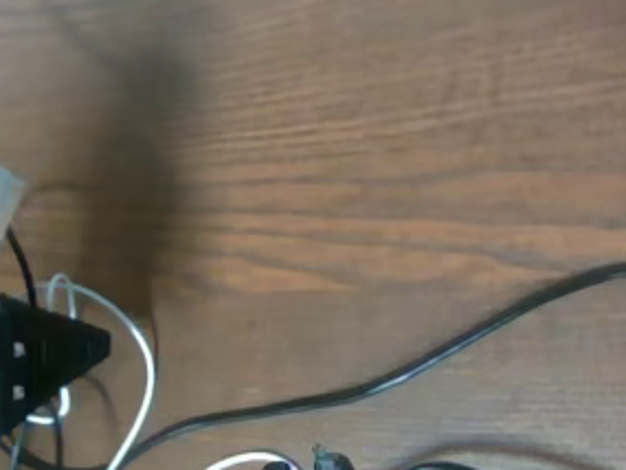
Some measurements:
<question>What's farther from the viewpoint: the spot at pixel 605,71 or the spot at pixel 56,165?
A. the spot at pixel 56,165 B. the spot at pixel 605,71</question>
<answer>A. the spot at pixel 56,165</answer>
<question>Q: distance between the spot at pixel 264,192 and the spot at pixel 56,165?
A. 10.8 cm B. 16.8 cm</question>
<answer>B. 16.8 cm</answer>
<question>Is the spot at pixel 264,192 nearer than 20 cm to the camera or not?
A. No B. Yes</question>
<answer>A. No</answer>
